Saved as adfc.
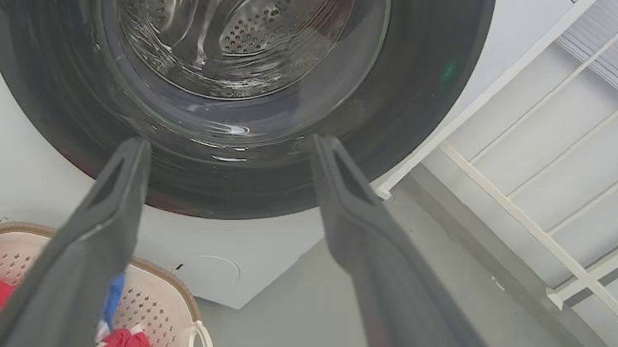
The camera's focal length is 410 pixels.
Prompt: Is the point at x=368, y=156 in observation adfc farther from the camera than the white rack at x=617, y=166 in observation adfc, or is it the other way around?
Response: That's the white rack at x=617, y=166 in observation adfc.

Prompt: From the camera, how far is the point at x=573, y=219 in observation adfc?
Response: The point at x=573, y=219 in observation adfc sits about 175.5 cm away.

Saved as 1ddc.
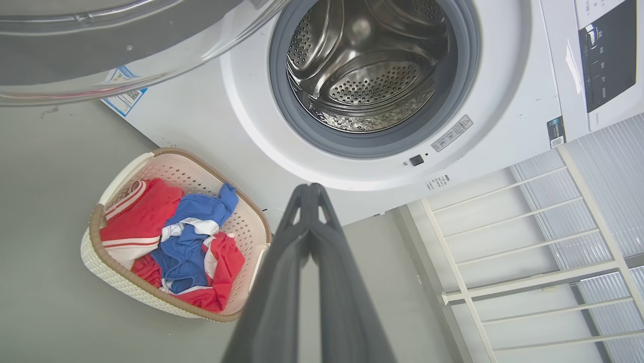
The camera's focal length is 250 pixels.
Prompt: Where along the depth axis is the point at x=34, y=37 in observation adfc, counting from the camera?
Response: The camera is 34.5 cm from the point at x=34, y=37 in observation adfc.

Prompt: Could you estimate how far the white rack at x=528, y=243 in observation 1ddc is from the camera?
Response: The white rack at x=528, y=243 in observation 1ddc sits about 149.6 cm away.

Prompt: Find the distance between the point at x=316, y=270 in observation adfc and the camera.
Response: I'd say 104.0 cm.

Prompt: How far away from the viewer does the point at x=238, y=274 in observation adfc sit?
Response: The point at x=238, y=274 in observation adfc sits about 68.7 cm away.

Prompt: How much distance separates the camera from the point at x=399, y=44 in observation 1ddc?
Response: Its depth is about 72.0 cm.

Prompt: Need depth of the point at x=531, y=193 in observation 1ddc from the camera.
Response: 151.4 cm from the camera.

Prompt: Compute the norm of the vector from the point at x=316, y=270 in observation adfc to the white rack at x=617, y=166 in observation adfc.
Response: Best guess: 129.9 cm.

